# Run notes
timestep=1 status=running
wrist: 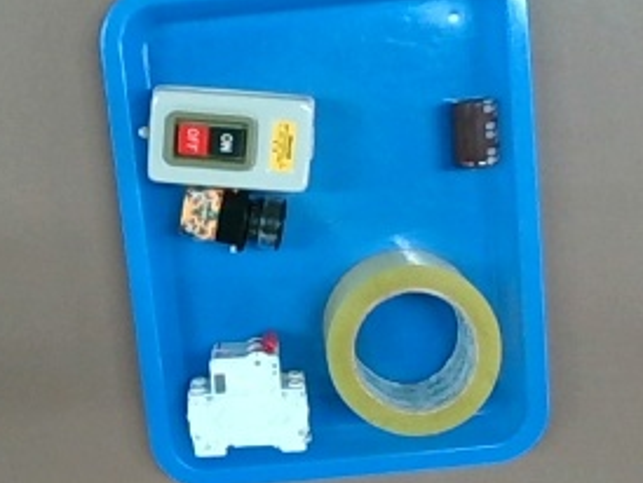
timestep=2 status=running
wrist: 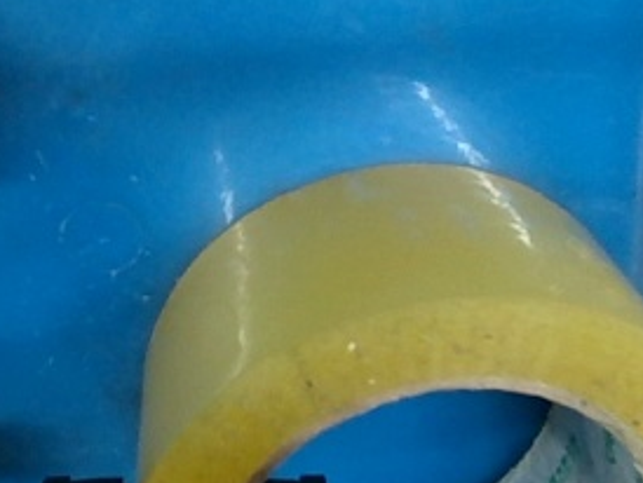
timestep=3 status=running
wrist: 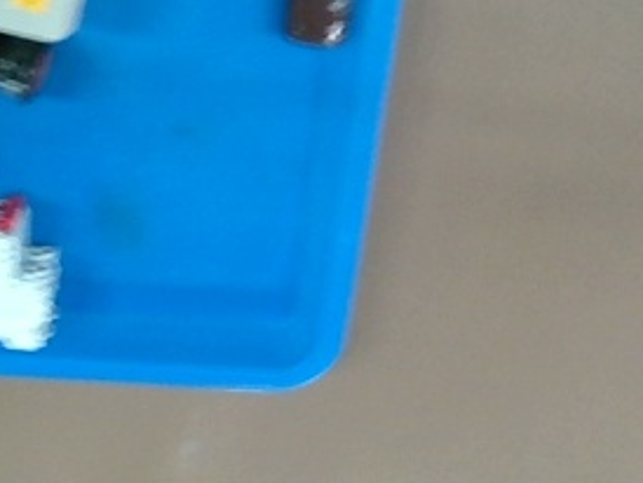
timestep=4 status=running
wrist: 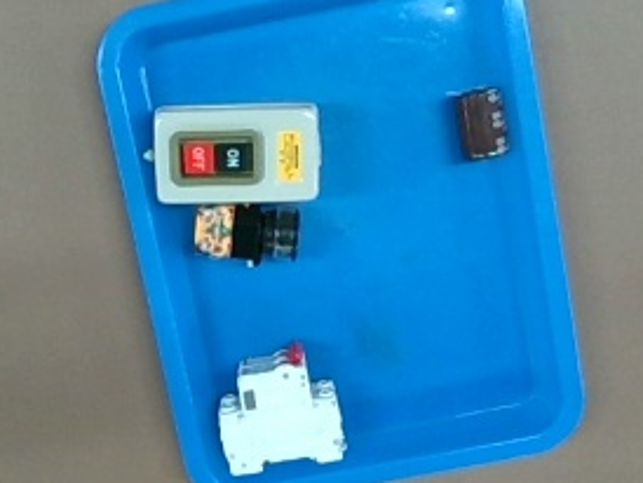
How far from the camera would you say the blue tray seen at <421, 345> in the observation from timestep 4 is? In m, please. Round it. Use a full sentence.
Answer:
From where the picture was taken, the blue tray seen at <421, 345> in the observation from timestep 4 is about 0.62 m away.
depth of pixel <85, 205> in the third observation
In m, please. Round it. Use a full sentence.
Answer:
Pixel <85, 205> in the third observation appears at a camera distance of 0.47 m.
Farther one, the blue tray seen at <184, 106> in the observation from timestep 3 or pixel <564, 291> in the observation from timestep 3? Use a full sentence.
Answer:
Measured from the camera, the farther of the blue tray seen at <184, 106> in the observation from timestep 3 and pixel <564, 291> in the observation from timestep 3 is pixel <564, 291> in the observation from timestep 3.
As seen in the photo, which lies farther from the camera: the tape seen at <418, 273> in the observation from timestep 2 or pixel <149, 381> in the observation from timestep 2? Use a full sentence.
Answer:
Of the pair the tape seen at <418, 273> in the observation from timestep 2 and pixel <149, 381> in the observation from timestep 2, the one farther out is pixel <149, 381> in the observation from timestep 2.
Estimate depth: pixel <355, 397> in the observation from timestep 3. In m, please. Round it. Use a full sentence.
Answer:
Pixel <355, 397> in the observation from timestep 3 has a depth from the camera of 0.55 m.
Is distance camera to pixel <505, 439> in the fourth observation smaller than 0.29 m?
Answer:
No
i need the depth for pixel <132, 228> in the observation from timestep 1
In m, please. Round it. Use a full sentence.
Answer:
Relative to the camera, pixel <132, 228> in the observation from timestep 1 sits at a depth of 0.57 m.
